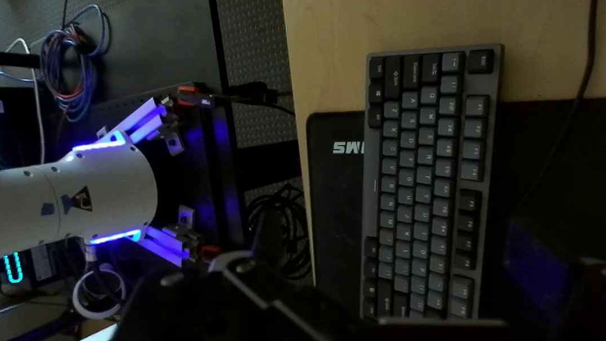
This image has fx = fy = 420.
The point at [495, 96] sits 350 millimetres from the camera.
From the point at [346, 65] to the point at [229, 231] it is 337 millimetres.
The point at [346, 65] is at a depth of 462 millimetres.
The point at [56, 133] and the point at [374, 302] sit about 787 millimetres from each other.
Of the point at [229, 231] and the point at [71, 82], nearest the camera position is the point at [229, 231].
